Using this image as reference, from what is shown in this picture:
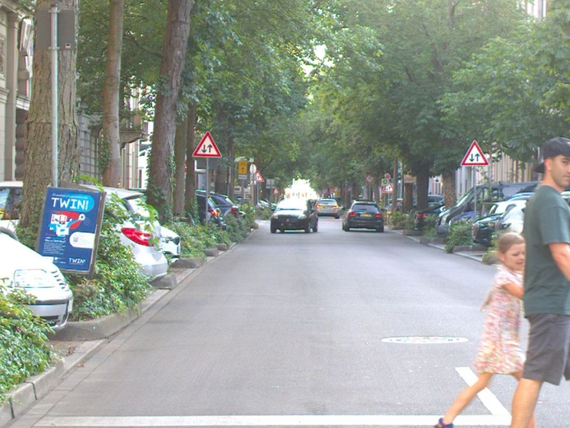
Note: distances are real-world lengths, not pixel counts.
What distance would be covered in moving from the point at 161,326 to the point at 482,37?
4748cm

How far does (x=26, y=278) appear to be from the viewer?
53.0ft

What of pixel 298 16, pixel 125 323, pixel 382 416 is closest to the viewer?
pixel 382 416

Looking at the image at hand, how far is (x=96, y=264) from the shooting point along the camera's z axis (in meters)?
19.7

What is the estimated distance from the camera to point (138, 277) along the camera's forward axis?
20.8 meters

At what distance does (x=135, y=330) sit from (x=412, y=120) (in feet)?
186

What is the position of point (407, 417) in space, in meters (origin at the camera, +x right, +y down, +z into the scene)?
(0.81, 1.34, 12.35)

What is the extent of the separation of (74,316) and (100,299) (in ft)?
8.04

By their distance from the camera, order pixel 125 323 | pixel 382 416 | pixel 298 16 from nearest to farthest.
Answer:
pixel 382 416
pixel 125 323
pixel 298 16

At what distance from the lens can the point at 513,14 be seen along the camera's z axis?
2594 inches

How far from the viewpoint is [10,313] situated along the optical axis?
45.7 feet

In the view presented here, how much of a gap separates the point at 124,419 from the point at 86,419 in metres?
0.25

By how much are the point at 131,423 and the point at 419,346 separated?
579 centimetres

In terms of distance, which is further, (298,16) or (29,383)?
(298,16)

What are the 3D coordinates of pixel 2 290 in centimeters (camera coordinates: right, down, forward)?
(-220, 60, 1457)

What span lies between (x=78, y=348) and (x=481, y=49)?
50155mm

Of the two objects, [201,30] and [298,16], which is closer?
[201,30]

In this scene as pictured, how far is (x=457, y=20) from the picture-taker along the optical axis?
224 ft

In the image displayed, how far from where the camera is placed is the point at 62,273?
16596 millimetres

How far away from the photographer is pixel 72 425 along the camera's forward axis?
12.1 meters

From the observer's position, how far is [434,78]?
2621 inches

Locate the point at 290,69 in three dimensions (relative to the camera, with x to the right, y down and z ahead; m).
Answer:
(0.15, -4.05, 52.83)
